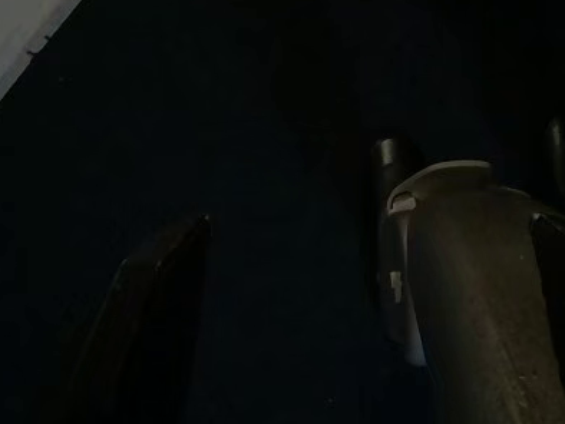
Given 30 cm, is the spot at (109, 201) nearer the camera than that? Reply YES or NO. NO.
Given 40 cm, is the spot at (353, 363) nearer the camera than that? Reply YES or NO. NO.
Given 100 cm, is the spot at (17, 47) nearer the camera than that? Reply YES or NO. YES.
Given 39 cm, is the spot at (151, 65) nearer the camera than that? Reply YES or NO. NO.
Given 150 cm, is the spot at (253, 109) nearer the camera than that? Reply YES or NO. YES.
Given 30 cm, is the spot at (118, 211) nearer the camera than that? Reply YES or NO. NO.
